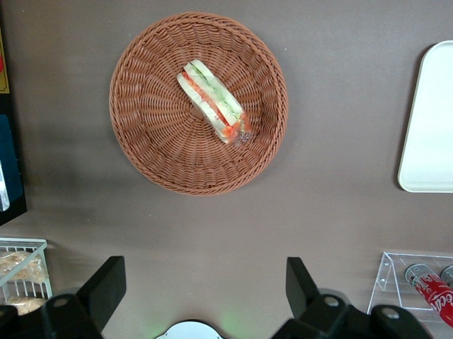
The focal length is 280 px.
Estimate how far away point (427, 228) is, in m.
0.558
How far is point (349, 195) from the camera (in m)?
0.542
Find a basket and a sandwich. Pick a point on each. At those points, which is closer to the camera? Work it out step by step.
Basket: at (164, 137), depth ≈ 50.6 cm
Sandwich: at (222, 111), depth ≈ 38.5 cm
Depths: 38.5 < 50.6
Closer: sandwich
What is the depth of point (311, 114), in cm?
49.6
